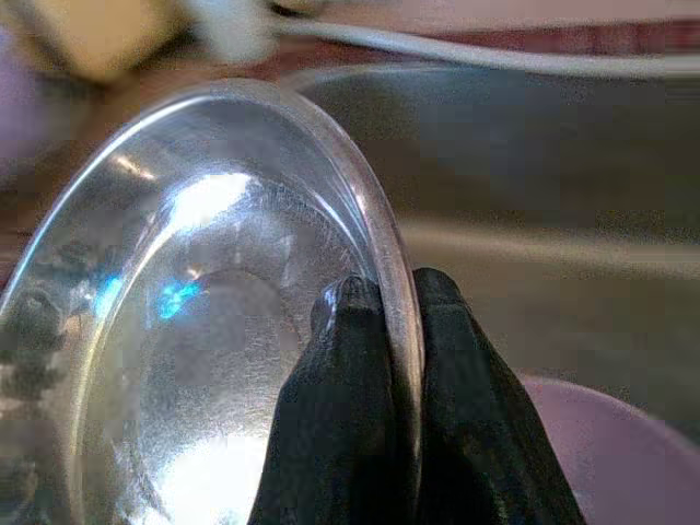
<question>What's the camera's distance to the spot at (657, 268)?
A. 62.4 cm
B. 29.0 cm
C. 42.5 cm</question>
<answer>B.</answer>
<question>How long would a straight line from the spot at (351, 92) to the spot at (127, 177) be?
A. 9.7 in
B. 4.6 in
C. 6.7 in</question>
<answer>C.</answer>
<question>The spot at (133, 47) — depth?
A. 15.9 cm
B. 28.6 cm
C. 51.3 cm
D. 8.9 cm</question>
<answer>B.</answer>
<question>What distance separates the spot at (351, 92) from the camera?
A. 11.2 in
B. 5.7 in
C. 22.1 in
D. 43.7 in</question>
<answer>A.</answer>
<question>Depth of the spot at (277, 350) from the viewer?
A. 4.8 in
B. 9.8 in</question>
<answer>A.</answer>
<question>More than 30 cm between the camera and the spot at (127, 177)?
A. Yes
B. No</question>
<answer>B.</answer>
